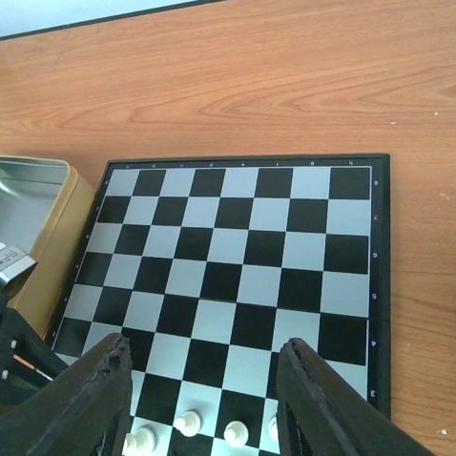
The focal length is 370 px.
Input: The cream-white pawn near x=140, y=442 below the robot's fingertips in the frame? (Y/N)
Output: Y
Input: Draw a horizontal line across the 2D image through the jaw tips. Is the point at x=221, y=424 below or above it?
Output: below
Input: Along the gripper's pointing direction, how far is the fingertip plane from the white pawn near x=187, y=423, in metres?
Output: 0.094
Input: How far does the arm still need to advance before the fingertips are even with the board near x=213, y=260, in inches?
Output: 7.8
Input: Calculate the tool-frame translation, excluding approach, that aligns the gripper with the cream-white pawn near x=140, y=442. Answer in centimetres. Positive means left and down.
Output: [4.8, 19.0]
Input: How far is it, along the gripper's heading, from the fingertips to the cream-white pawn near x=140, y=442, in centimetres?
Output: 9.4
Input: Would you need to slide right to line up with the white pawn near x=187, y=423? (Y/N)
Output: N
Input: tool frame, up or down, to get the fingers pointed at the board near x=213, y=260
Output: down
